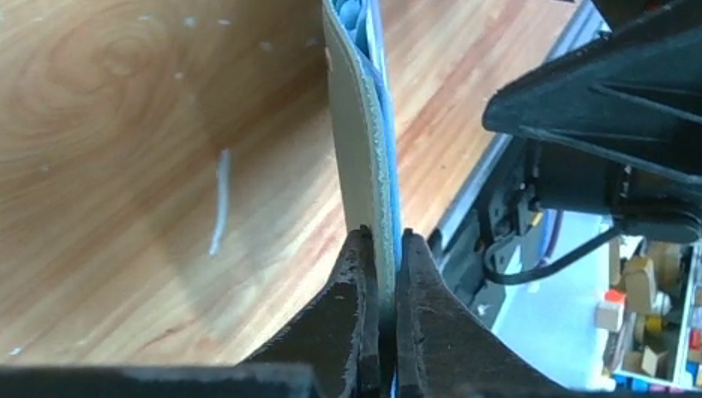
Need the camera-distance difference: the spot at x=633, y=123 minus the spot at x=366, y=350. Answer in cm. Just the number. -> 12.6
How far back from the lens is the spot at x=9, y=208? Answer in cm. Just the number. -> 15.1
Please estimate how far the spot at x=9, y=208 lies from the spot at x=575, y=274. Answer in cm. Just the number. -> 65.0
Depth of the spot at x=0, y=281 from the viewer? Answer in cm. Just the number. -> 15.2
In terms of depth, which comes first from the camera: the spot at x=57, y=86 or the spot at x=375, y=232? -> spot at x=375, y=232
